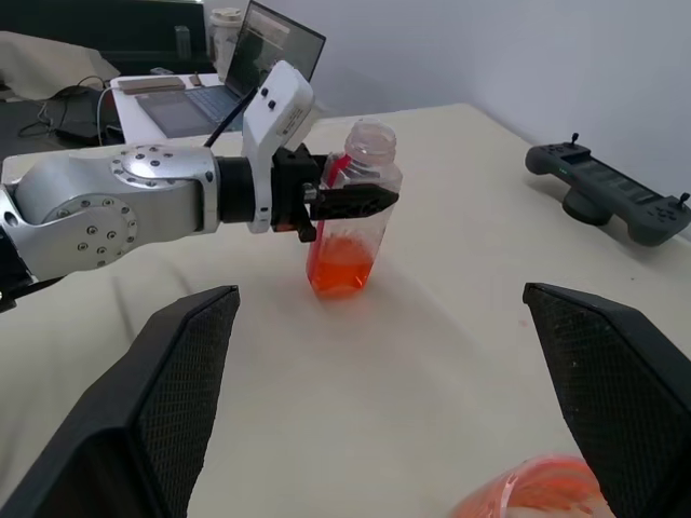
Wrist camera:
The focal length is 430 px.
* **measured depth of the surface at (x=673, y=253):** 53.3cm
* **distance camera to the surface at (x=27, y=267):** 23.5cm
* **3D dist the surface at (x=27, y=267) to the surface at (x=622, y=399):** 27.6cm
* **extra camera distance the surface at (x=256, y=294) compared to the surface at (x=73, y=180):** 15.8cm
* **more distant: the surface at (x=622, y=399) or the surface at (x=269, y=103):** The surface at (x=269, y=103)
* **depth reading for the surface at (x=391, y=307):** 40.5cm
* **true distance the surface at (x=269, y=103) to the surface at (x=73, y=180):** 12.4cm
